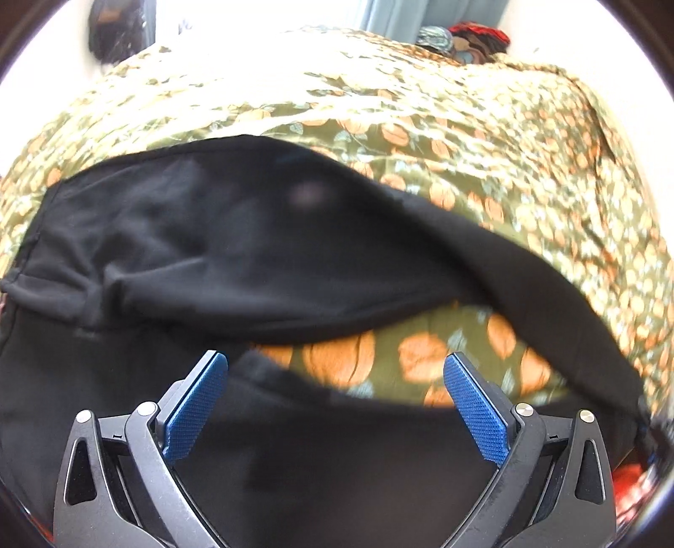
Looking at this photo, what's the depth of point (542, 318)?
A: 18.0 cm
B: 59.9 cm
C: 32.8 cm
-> A: 18.0 cm
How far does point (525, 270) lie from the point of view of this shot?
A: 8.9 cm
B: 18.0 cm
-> B: 18.0 cm
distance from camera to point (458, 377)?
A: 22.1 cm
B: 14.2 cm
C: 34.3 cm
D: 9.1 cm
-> D: 9.1 cm
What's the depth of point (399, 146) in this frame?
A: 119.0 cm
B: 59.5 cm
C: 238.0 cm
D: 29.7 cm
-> D: 29.7 cm
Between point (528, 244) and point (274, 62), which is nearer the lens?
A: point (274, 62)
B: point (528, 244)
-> B: point (528, 244)
